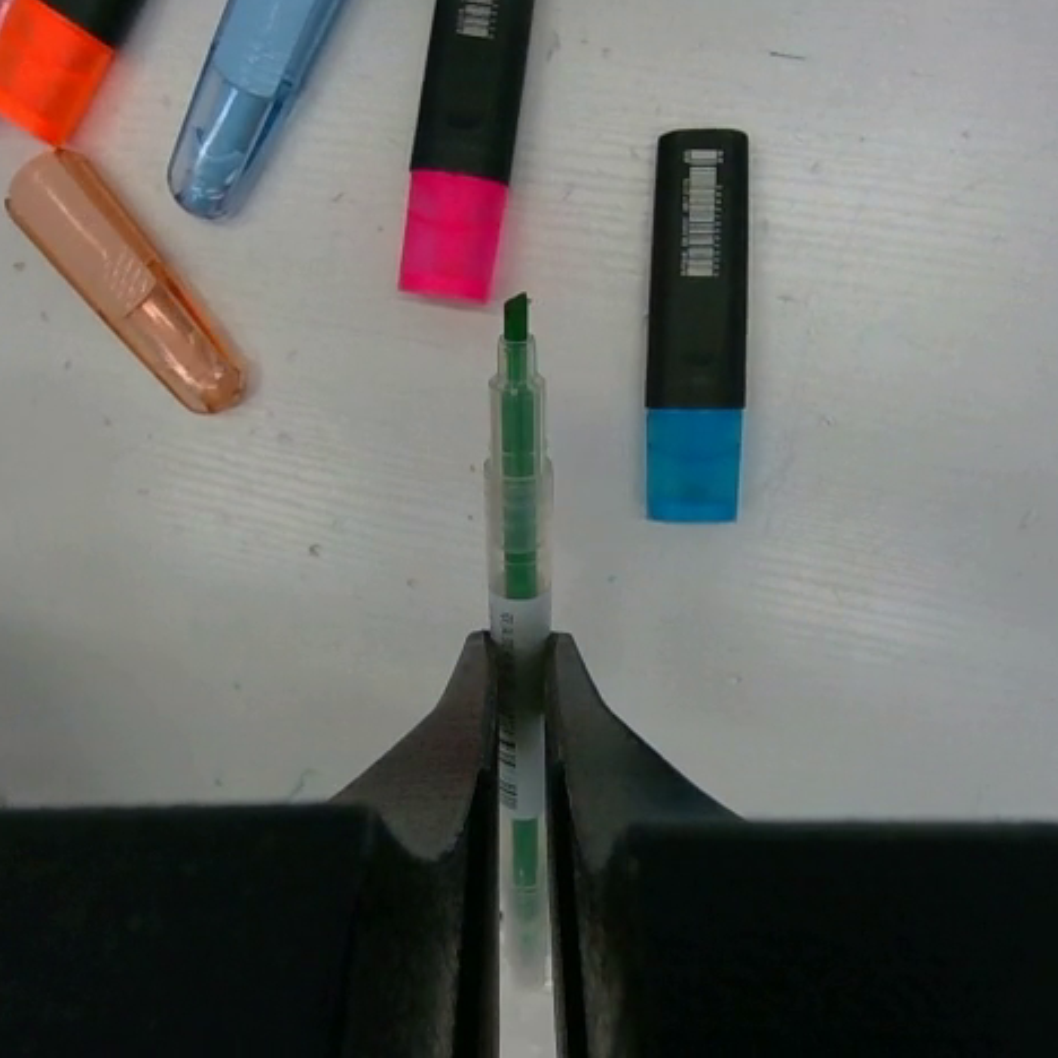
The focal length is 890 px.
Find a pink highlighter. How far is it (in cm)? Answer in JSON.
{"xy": [466, 132], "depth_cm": 23.1}
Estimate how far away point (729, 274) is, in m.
0.235
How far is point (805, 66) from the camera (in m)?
0.235
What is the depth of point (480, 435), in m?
0.264
